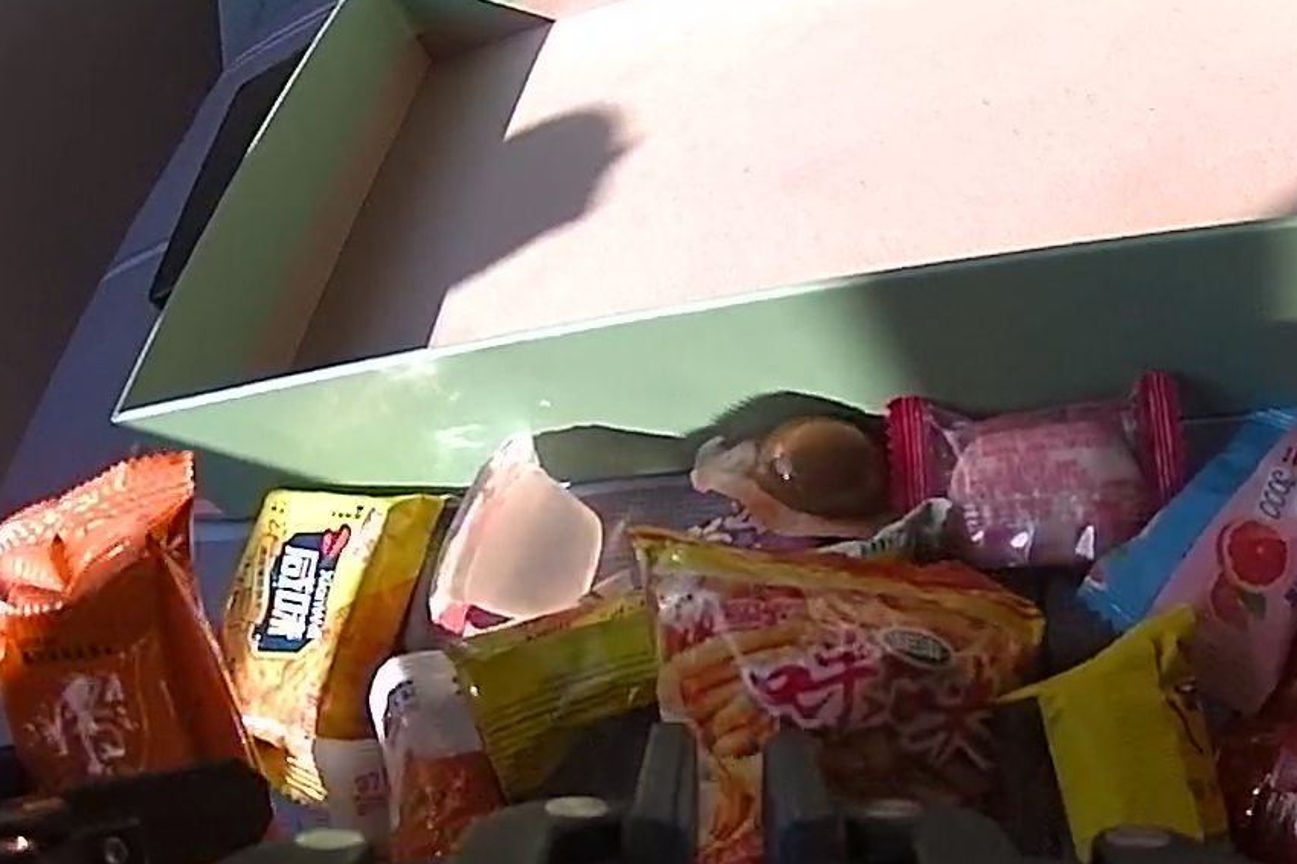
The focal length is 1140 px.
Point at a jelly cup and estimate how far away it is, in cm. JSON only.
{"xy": [521, 542], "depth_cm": 25.7}
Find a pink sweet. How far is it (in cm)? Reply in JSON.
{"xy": [1041, 467], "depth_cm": 22.5}
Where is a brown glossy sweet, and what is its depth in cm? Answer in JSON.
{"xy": [818, 458], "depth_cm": 24.6}
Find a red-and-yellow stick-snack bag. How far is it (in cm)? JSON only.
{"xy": [835, 666], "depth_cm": 14.8}
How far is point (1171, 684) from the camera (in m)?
0.158
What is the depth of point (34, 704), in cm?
19.4
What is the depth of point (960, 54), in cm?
32.8
